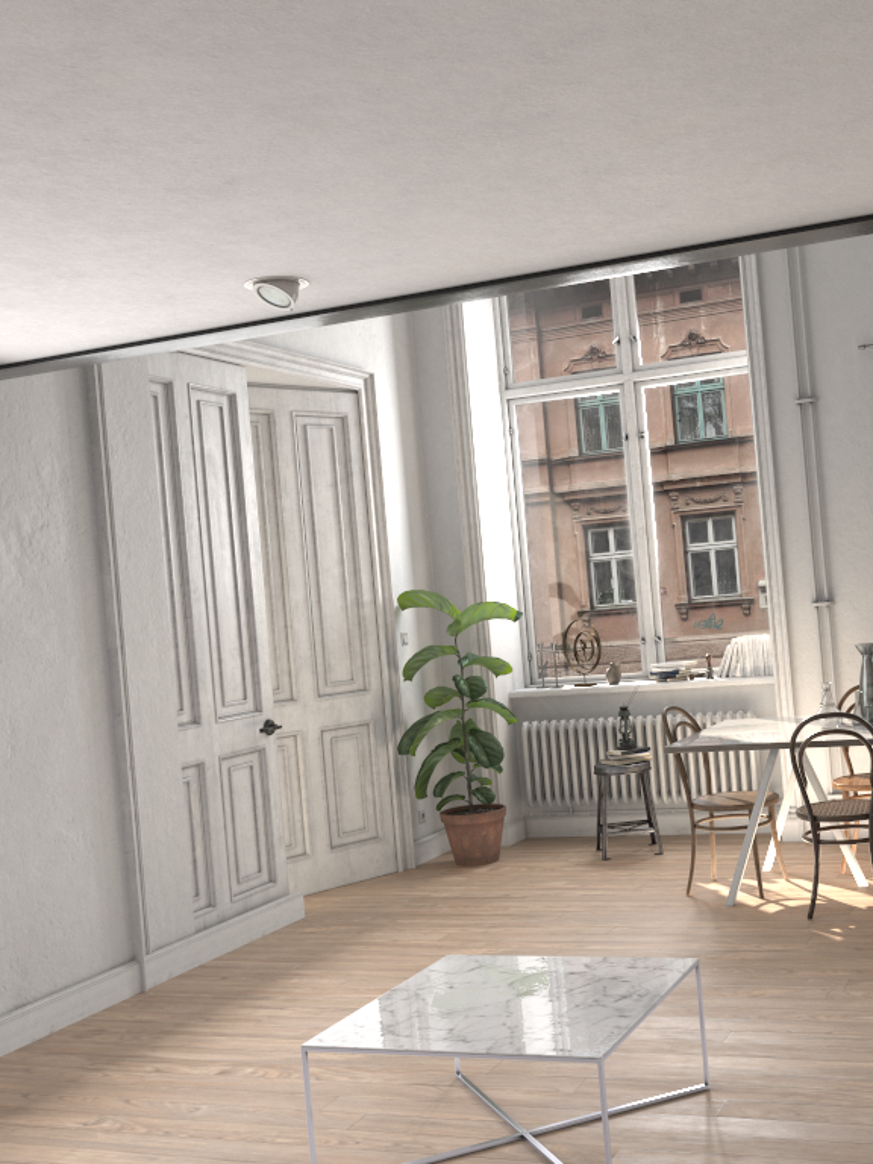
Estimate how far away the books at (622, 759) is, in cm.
787.7
